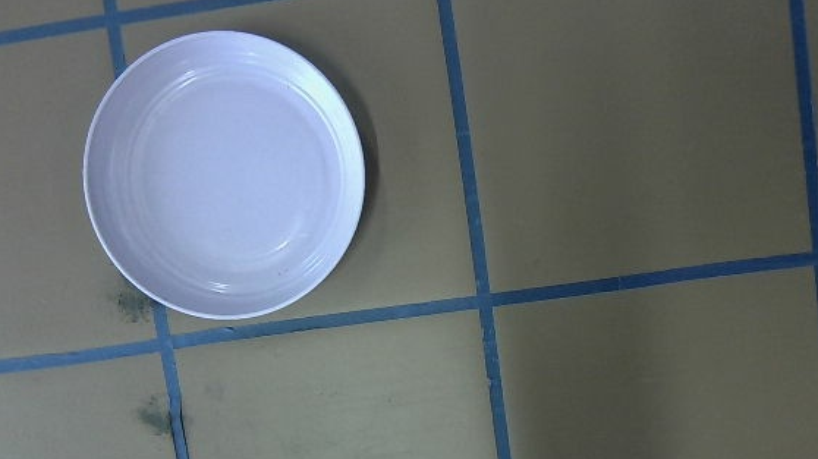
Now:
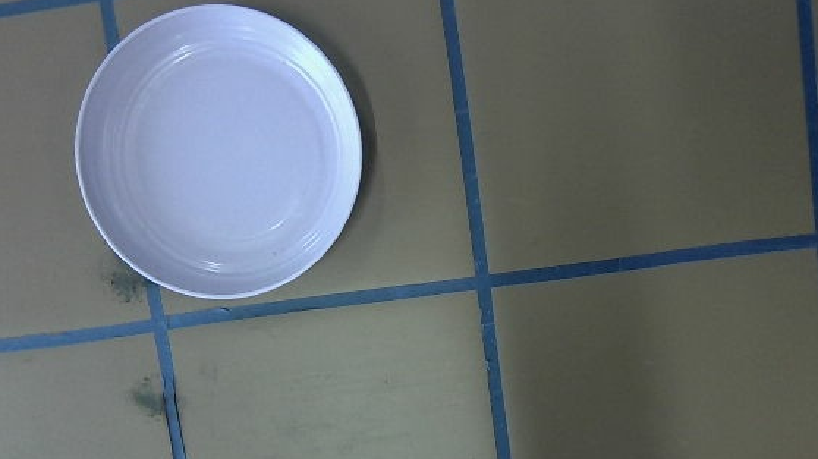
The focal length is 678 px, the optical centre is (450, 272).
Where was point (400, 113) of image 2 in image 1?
[402, 136]
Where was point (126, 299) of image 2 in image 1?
[133, 320]
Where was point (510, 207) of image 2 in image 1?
[511, 227]
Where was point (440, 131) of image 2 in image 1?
[441, 153]
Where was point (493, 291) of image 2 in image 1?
[494, 309]
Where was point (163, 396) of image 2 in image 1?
[169, 415]
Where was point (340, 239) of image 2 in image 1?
[344, 260]
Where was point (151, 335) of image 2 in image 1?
[158, 354]
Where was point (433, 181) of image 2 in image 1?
[435, 202]
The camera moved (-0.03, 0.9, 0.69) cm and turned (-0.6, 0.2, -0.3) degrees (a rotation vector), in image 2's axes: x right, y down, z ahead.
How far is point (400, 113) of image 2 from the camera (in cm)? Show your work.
In image 1: (402, 136)
Lens distortion: small
Without the rotation = (402, 136) rotated by (0.6, -0.2, 0.3) degrees = (400, 128)
Parallax in y = 128 − 113 = 15 px
Pixels from centre = 128 − 272 = -144 px
Depth = (focal length × move down − pixels from centre × move ahead) / parallax = (678 × 0.9 − (-144) × 0.69) / 15 = (610.2 − (-99.36)) / 15 = 709.56 / 15 = 47.3 cm
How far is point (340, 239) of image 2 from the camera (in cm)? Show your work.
In image 1: (344, 260)
Lens distortion: small
Without the rotation = (344, 260) rotated by (0.6, -0.2, 0.3) degrees = (342, 252)
Parallax in y = 252 − 239 = 13 px
Pixels from centre = 252 − 272 = -20 px
Depth = (focal length × move down − pixels from centre × move ahead) / parallax = (678 × 0.9 − (-20) × 0.69) / 13 = (610.2 − (-13.8)) / 13 = 624 / 13 = 48.0 cm
